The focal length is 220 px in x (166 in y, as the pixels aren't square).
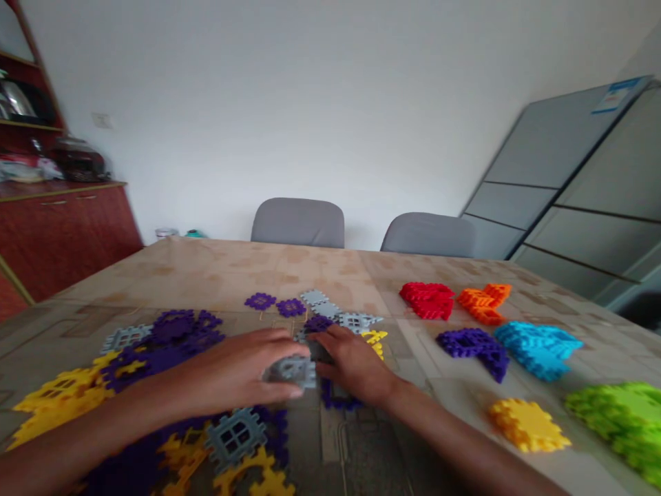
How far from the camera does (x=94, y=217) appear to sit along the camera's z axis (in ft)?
4.076

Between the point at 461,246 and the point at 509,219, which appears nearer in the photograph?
the point at 461,246

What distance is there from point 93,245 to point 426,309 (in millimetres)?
1837

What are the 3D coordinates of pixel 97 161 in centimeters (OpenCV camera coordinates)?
(-134.7, -66.4, 120.8)

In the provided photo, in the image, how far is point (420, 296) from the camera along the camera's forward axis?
51.5 centimetres

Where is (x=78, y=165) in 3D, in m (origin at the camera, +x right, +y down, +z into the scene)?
(-1.398, -0.611, 1.159)

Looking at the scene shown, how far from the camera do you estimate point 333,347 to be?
296 mm

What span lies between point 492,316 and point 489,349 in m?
0.128

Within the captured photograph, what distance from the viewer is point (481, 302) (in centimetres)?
52.1

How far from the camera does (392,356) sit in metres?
0.369

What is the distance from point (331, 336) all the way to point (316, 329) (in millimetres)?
62

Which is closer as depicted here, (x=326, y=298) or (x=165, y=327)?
(x=165, y=327)

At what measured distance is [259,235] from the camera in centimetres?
96.4

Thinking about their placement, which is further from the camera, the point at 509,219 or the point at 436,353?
the point at 509,219

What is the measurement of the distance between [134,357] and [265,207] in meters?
0.762

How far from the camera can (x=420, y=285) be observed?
52.9 cm

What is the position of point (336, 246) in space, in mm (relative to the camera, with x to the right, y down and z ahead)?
(29, -15, 1018)

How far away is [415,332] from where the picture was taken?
430mm

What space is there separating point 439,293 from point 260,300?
410 mm

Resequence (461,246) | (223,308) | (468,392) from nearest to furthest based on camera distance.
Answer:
(468,392) < (223,308) < (461,246)

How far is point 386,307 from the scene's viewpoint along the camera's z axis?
0.494m

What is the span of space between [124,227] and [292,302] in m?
1.700

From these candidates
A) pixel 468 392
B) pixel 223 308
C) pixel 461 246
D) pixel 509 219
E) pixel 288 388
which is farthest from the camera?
pixel 509 219
